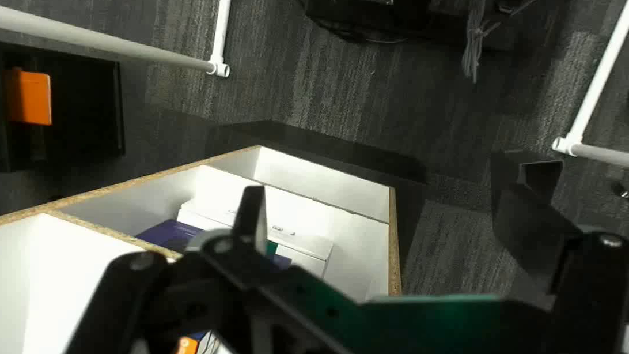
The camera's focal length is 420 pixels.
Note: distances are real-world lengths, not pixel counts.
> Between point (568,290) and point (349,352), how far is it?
5.1 cm
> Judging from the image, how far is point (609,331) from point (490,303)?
2.3 cm
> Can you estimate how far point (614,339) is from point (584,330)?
0.5 cm
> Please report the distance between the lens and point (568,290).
8.8 cm
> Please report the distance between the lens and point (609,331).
7.5 cm
